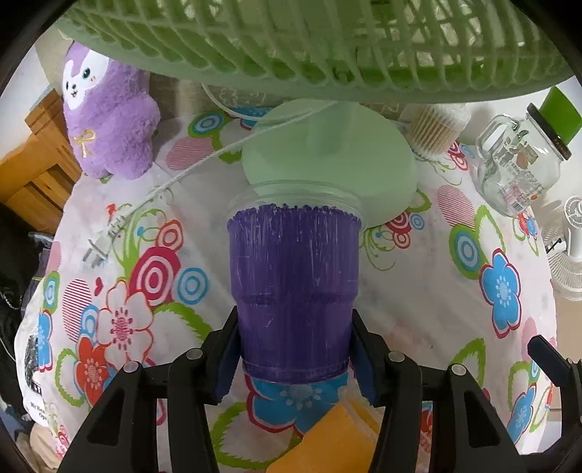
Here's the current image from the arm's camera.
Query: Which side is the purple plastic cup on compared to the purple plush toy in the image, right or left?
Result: right
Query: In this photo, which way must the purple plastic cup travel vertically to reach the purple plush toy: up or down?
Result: up
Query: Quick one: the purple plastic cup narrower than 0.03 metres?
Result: no
